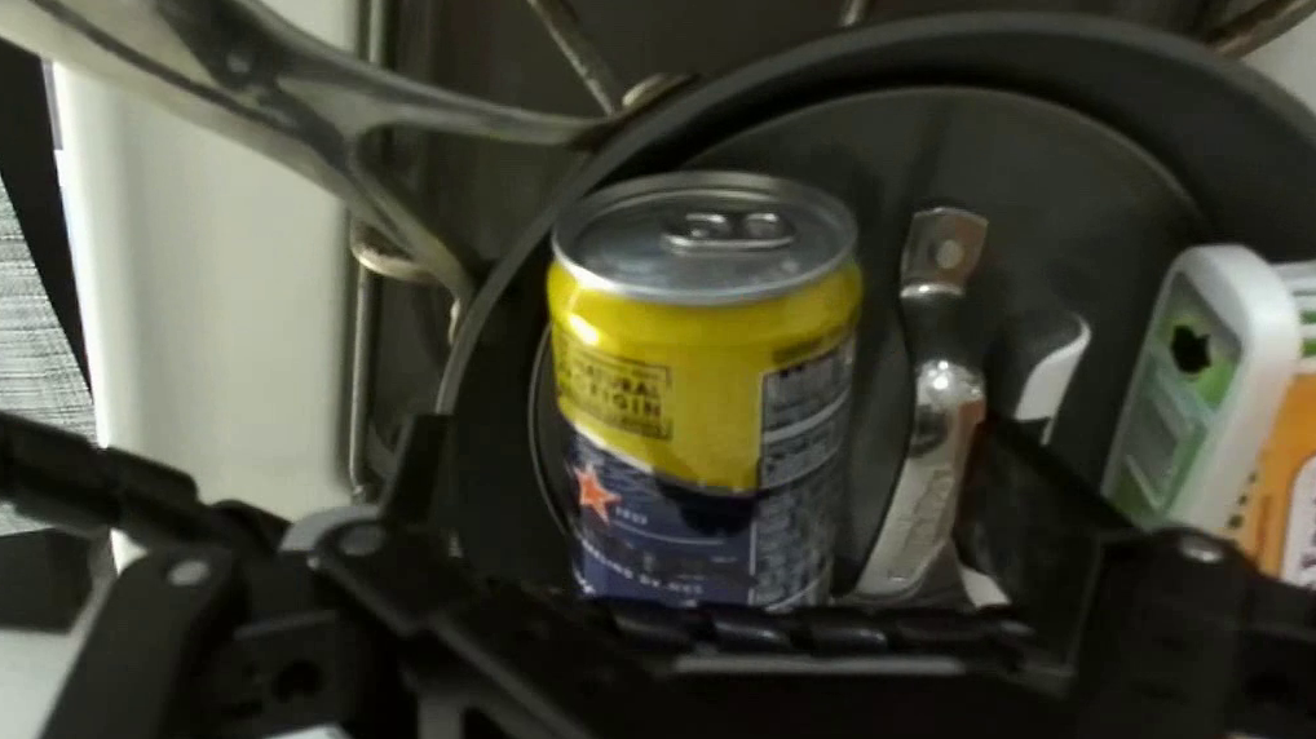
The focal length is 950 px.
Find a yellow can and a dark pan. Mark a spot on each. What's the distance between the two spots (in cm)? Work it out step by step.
Yellow can: at (709, 383), depth ≈ 15.6 cm
Dark pan: at (1050, 48), depth ≈ 16.9 cm
Difference across the image ≈ 8.6 cm
Depth difference = 16.9 - 15.6 = 1.3 cm
Distance = √(difference across the image² + depth difference²) = √(8.6² + 1.3²) = 8.7 cm
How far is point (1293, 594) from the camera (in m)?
0.114
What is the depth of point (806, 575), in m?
0.184
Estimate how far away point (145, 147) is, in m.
0.243
